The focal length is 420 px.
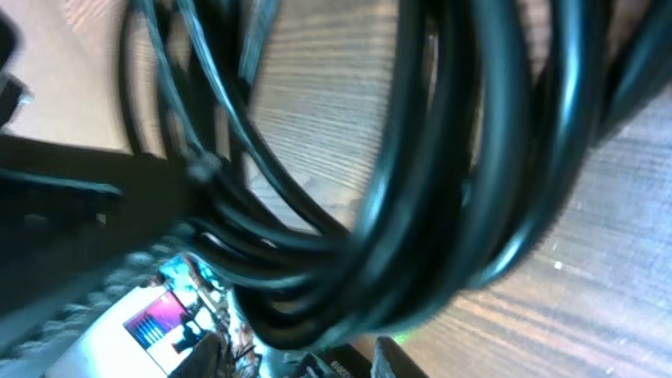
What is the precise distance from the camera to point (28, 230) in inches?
3.10

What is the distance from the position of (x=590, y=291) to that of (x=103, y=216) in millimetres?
127

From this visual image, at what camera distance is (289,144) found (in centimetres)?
22.1

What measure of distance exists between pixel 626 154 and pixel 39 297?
12.2 cm

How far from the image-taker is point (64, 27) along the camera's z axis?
2.086 feet

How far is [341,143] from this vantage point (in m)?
0.18

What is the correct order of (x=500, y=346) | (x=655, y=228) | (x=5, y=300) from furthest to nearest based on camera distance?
(x=500, y=346), (x=655, y=228), (x=5, y=300)

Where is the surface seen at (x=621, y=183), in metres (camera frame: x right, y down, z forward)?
(0.063, -0.001, 0.096)

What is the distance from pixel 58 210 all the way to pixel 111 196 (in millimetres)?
11

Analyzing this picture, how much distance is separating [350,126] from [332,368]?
0.848 feet

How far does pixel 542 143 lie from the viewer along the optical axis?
3.17 inches

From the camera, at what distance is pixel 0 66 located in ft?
0.45

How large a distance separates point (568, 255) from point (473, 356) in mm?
97

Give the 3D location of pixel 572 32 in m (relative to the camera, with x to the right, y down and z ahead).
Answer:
(0.041, -0.027, 0.076)

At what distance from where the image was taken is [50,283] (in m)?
0.08

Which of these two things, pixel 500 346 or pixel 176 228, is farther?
pixel 500 346

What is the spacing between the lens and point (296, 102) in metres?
0.19

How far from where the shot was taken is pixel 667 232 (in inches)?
3.69

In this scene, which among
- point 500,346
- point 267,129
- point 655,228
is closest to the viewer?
point 655,228

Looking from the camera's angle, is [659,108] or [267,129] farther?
[267,129]

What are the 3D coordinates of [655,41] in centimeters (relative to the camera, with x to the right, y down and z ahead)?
(5.4, -2.5, 7.4)

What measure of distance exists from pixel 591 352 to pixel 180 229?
129 millimetres

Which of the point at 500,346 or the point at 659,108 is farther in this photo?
the point at 500,346
